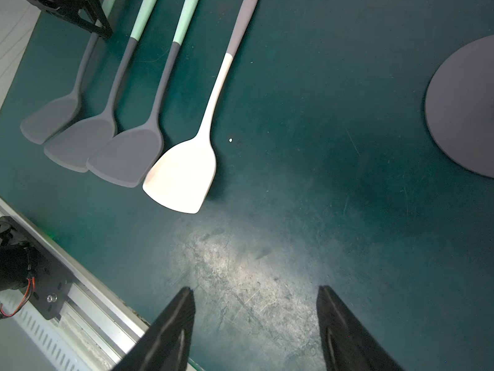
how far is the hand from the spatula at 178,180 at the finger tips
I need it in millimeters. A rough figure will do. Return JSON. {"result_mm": 207}
